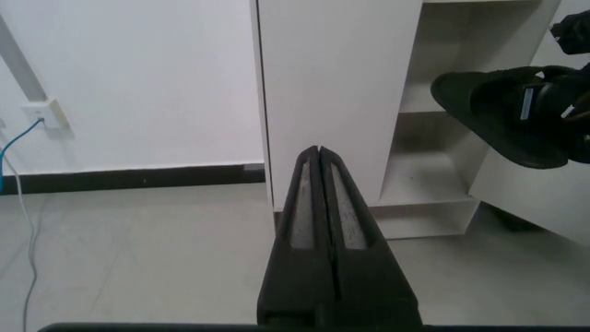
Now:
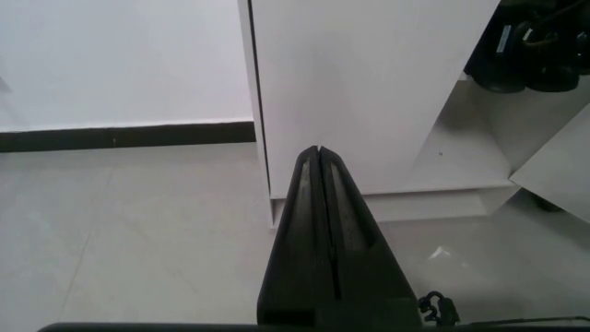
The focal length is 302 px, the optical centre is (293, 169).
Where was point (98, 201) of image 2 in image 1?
[127, 228]
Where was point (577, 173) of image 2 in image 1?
[511, 180]
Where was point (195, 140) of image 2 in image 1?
[212, 180]
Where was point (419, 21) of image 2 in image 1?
[366, 67]
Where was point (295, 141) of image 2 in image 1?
[292, 156]
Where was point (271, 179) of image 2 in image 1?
[274, 194]
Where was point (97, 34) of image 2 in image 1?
[148, 95]
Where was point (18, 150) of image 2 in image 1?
[66, 190]
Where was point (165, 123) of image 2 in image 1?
[188, 165]
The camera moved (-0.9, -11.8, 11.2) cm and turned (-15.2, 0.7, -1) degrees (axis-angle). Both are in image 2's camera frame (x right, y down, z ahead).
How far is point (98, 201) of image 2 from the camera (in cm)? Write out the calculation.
In image 1: (127, 228)
Lens distortion: small
Corrected for the turn = (127, 228) rotated by (15.2, -0.7, 1) degrees = (124, 144)
Disparity in y = 144 - 201 = -57 px
Pixels from centre = 144 - 169 = -25 px
Depth = (focal length * move down - pixels from centre * move ahead) / disparity = (302 * (-11.8) - (-25) * 11.2) / (-57) = (-3563.6 - (-280)) / (-57) = -3283.6 / (-57) = 57.6 cm
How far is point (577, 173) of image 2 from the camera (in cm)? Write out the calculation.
In image 1: (511, 180)
Lens distortion: small
Corrected for the turn = (511, 180) rotated by (15.2, -0.7, 1) degrees = (511, 103)
Disparity in y = 103 - 173 = -70 px
Pixels from centre = 103 - 169 = -66 px
Depth = (focal length * move down - pixels from centre * move ahead) / disparity = (302 * (-11.8) - (-66) * 11.2) / (-70) = (-3563.6 - (-739.2)) / (-70) = -2824.4 / (-70) = 40.3 cm
